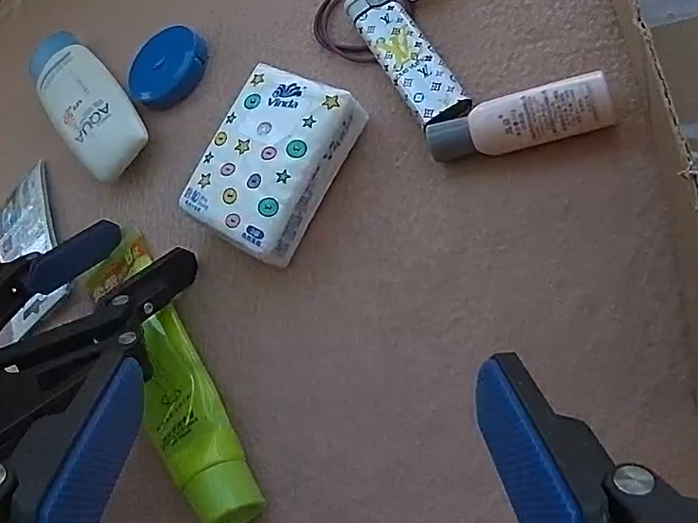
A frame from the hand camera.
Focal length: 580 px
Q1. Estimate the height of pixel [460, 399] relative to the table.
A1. 0.0 centimeters

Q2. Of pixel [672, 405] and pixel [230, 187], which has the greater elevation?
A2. pixel [230, 187]

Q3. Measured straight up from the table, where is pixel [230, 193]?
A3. 2.8 centimeters

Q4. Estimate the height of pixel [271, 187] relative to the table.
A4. 2.7 centimeters

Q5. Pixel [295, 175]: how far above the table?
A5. 2.6 centimeters

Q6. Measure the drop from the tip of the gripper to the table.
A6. 8.4 centimeters

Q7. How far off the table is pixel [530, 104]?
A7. 2.0 centimeters

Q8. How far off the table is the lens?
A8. 20.3 centimeters

